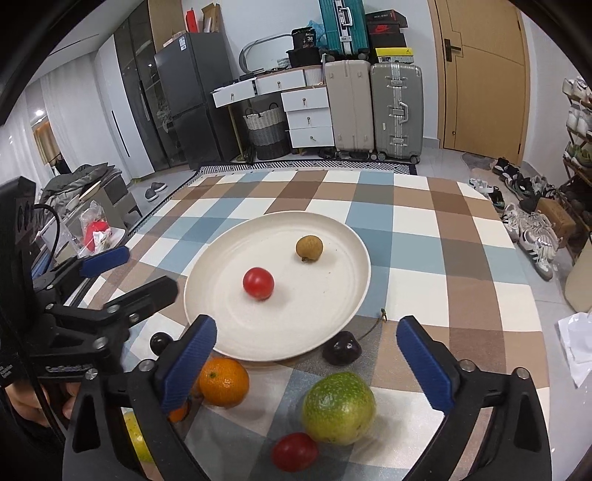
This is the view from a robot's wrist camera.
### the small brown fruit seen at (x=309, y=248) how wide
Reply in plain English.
roughly 3.4 centimeters

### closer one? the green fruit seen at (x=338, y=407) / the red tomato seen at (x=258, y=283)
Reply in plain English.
Going with the green fruit.

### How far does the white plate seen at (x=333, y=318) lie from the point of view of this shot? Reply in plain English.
Around 22.5 centimeters.

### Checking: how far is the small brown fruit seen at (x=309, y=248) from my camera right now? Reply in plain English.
It's about 27.1 centimeters away.

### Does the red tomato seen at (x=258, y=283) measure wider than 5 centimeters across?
no

